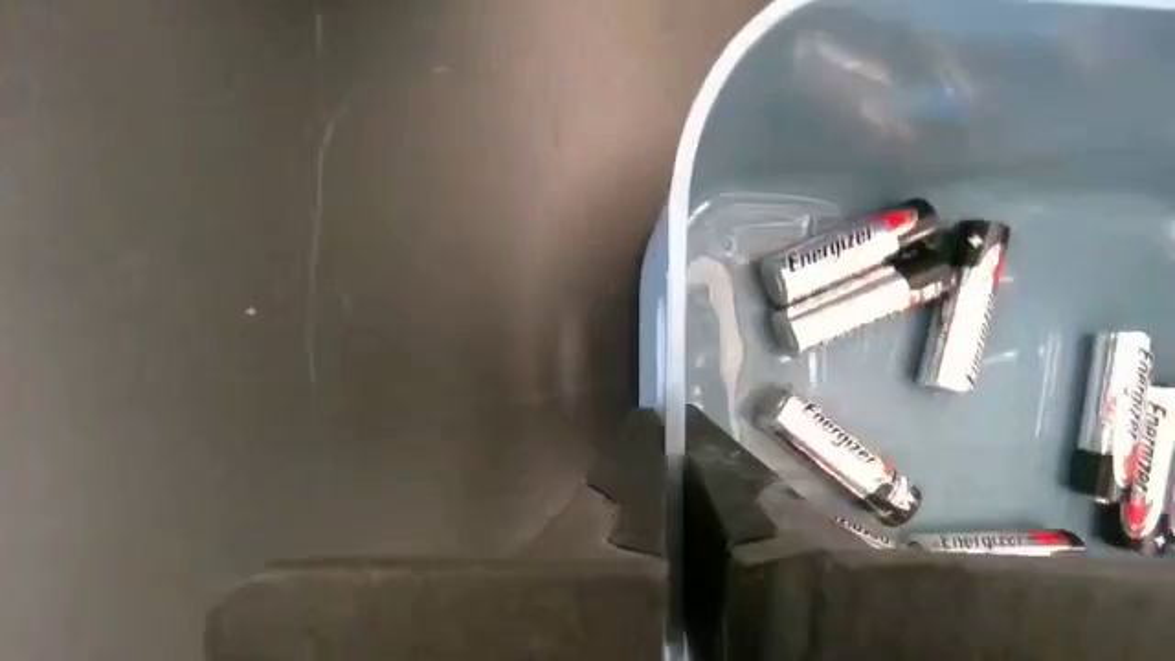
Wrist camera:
Question: the copper-tipped battery at pixel (x=895, y=287), width
Answer in cm.
Answer: 1.3 centimeters

Question: What size is the copper-tipped battery at pixel (x=895, y=287) along its longest edge in cm?
Answer: 5.4 centimeters or so.

Question: camera to the copper-tipped battery at pixel (x=895, y=287) distance pls
Answer in cm.
Answer: The depth is 16.5 centimeters.

Question: How far into the scene is the silvery battery at pixel (x=961, y=322), counting from the camera in cm?
Answer: Approximately 16.8 centimeters.

